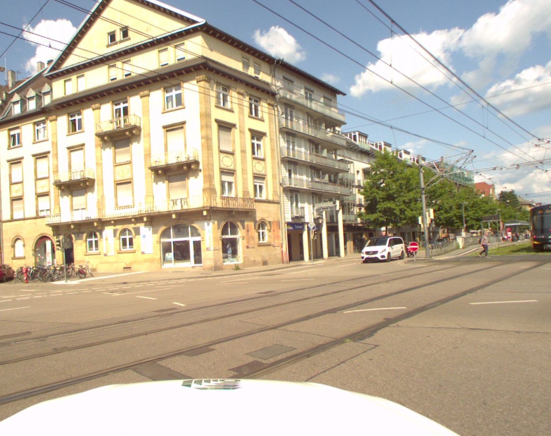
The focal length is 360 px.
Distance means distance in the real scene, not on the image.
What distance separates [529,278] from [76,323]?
1384 cm

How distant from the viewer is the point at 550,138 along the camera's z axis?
25.9 metres

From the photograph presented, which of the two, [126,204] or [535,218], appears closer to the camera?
[126,204]

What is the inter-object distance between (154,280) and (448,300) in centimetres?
1678

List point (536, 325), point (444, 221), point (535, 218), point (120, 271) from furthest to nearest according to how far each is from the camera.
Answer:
point (444, 221)
point (535, 218)
point (120, 271)
point (536, 325)

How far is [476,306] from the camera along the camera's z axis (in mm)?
8468

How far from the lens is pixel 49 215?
29891mm

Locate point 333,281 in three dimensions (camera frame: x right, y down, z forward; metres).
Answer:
(2.13, 2.50, 14.73)

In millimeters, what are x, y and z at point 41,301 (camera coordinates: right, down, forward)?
(-8989, 3115, 12226)

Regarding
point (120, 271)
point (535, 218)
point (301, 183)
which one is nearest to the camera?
point (120, 271)

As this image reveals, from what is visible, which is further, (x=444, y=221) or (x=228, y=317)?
(x=444, y=221)

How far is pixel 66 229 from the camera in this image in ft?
97.1

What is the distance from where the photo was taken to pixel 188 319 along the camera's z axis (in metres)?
7.57

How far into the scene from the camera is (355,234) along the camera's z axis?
205 feet

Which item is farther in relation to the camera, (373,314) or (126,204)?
(126,204)

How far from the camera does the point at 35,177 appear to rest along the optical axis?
101 ft

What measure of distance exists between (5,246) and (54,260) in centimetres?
589

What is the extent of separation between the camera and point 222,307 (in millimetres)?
8988

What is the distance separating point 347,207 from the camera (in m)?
53.4

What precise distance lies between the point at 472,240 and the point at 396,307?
126 ft

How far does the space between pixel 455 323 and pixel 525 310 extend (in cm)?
206

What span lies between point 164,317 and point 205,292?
185 inches

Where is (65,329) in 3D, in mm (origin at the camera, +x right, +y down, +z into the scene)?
(-4403, 2298, 6758)
